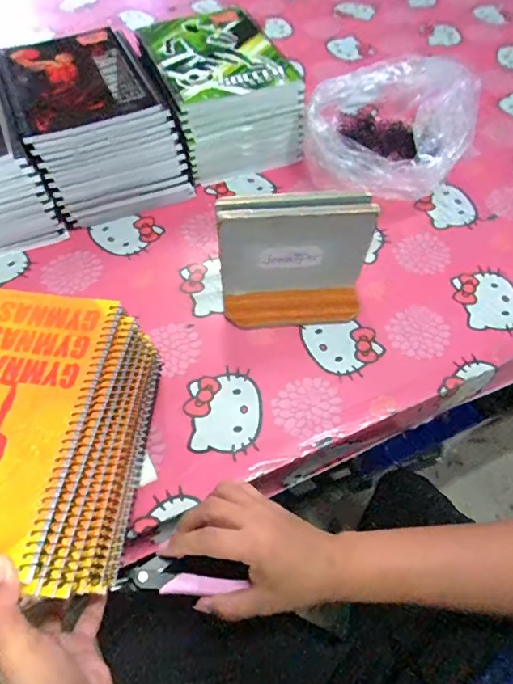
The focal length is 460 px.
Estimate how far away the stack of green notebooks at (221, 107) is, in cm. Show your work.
Endpoints: (199, 13), (265, 170)
Real size ≈ 22.9 cm
Size in pixels = √((265 - 199)² + (170 - 13)²) = 170 px
Depth = focal length × real size / size in pixels = 460 × 22.9 / 170 = 62.0 cm
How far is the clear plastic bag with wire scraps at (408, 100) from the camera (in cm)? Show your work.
Endpoints: (305, 125), (476, 125)
Real size ≈ 21.7 cm
Size in pixels = 476 - 305 = 171 px
Depth = focal length × real size / size in pixels = 460 × 21.7 / 171 = 58.4 cm
